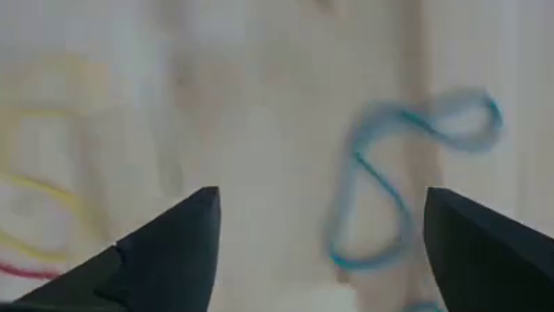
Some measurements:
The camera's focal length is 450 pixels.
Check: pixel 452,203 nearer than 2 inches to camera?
no
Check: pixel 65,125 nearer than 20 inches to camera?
yes
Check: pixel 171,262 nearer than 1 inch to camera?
no
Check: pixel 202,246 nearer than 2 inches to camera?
no
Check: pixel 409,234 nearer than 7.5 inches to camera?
no
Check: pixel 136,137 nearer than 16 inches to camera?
yes
